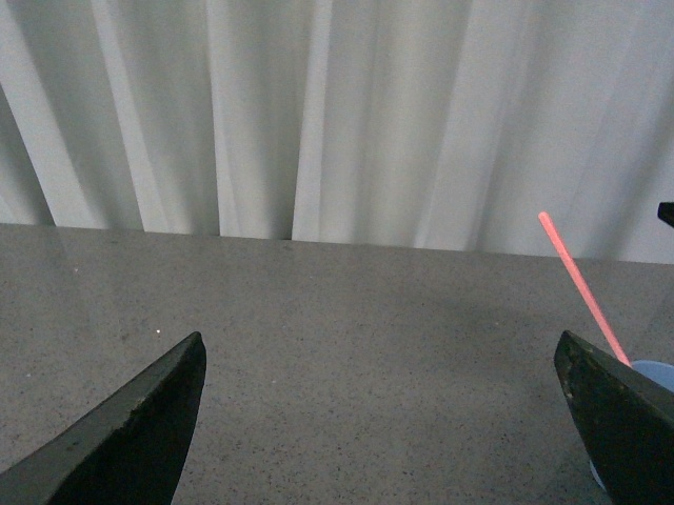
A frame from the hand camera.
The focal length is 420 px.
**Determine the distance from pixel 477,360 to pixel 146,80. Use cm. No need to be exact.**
57 cm

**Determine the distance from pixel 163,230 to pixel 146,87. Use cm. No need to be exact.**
24 cm

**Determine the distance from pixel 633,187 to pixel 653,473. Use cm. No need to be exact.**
70 cm

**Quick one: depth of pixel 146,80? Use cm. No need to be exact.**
58 cm

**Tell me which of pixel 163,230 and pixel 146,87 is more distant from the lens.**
pixel 163,230

